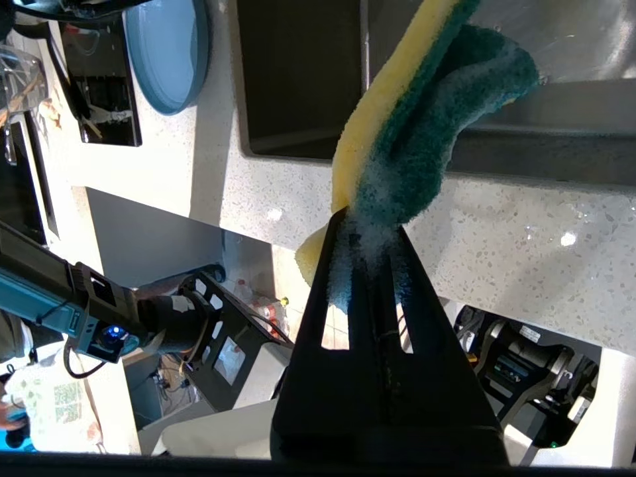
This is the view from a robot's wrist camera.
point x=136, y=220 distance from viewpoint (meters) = 1.267
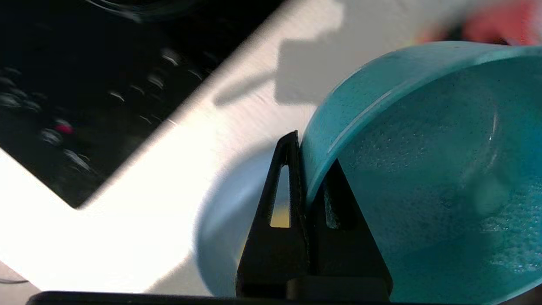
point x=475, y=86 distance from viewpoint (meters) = 0.127
